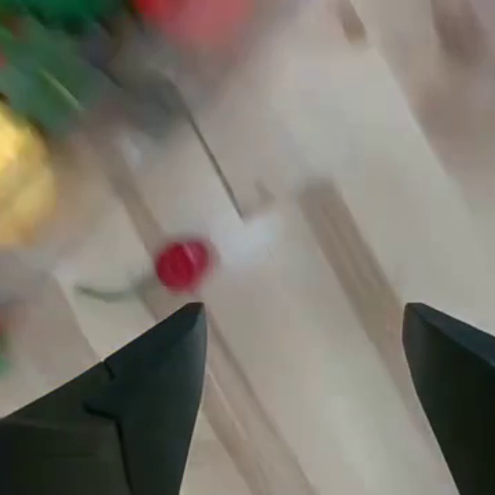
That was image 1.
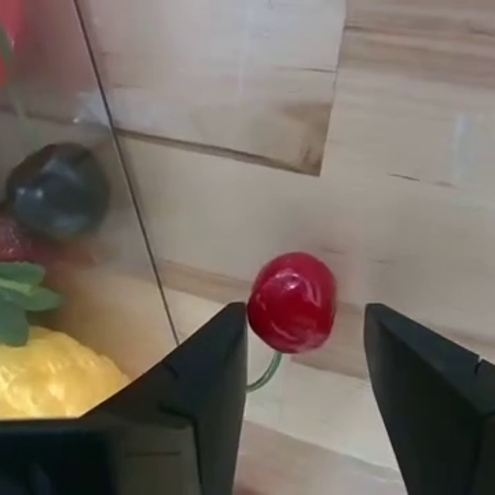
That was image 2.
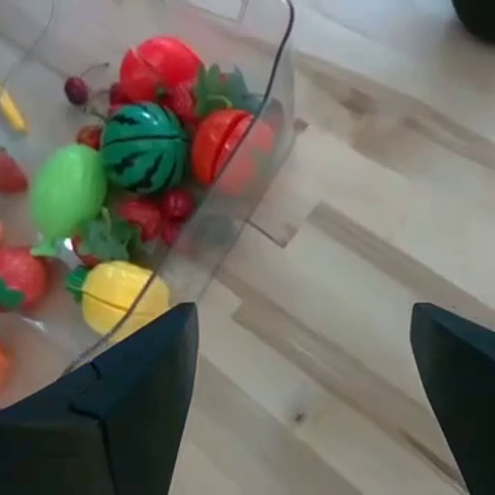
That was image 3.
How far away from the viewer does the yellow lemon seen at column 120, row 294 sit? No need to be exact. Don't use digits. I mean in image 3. Two hundred sixty-two millimetres
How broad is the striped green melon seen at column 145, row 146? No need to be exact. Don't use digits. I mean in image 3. Fifty-eight millimetres
